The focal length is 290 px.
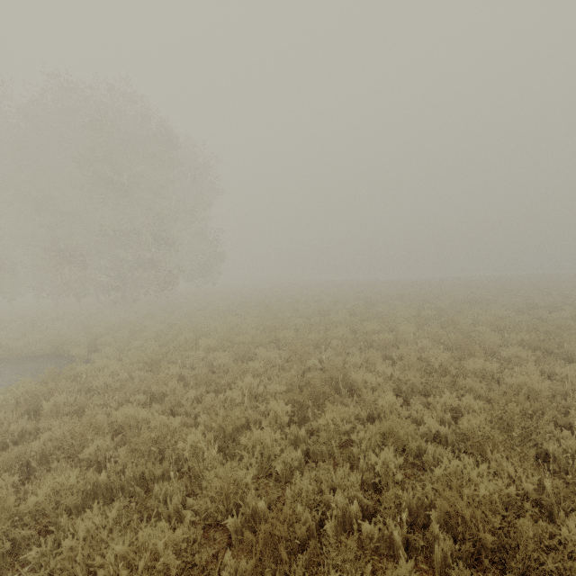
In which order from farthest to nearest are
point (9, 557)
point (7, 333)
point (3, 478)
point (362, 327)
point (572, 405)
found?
point (7, 333) → point (362, 327) → point (572, 405) → point (3, 478) → point (9, 557)

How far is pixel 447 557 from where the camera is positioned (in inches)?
108

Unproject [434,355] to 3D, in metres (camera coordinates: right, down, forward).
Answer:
(3.79, 1.76, 7.46)

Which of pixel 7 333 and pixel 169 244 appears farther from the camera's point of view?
pixel 169 244

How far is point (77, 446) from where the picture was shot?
4.53 metres

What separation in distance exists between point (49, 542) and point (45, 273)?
2523cm

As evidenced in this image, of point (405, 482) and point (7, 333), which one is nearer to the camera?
point (405, 482)

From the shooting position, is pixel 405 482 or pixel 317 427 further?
pixel 317 427

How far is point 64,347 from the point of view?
1150 centimetres

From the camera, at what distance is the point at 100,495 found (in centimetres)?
386

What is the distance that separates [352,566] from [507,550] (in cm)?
171

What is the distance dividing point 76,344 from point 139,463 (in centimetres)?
1015

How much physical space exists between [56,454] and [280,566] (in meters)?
4.32

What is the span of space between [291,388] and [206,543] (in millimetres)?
3656

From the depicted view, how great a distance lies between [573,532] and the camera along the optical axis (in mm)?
2676

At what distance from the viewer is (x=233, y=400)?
5.96 metres

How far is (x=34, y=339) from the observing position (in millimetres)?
12156

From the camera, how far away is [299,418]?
5418mm

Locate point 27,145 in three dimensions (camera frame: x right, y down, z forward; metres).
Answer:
(-18.46, -10.11, 20.41)

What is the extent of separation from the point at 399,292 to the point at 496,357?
17.1 metres

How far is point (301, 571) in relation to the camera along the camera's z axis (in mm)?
2520

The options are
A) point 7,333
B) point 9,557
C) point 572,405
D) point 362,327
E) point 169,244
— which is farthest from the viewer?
point 169,244

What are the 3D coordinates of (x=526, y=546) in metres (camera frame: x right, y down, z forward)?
(2.17, 2.35, 2.62)
